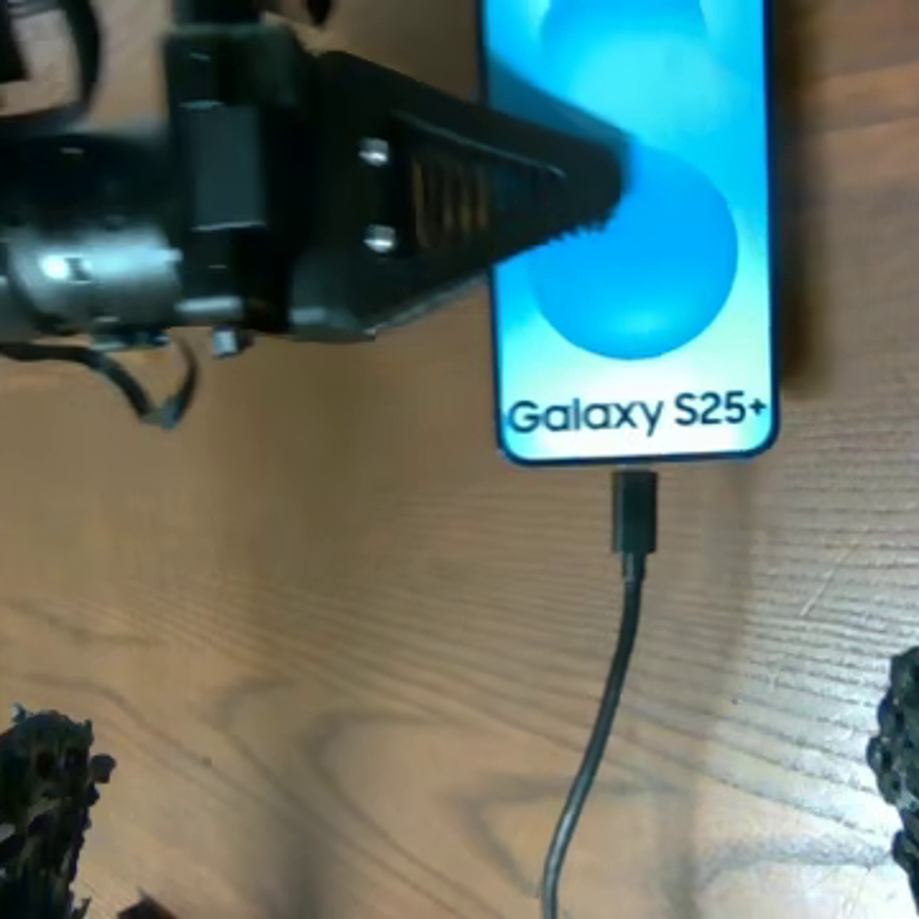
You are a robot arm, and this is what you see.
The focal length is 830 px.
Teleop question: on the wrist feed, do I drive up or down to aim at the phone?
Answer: up
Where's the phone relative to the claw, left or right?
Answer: right
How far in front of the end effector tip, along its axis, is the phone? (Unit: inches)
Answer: approx. 5.6 in
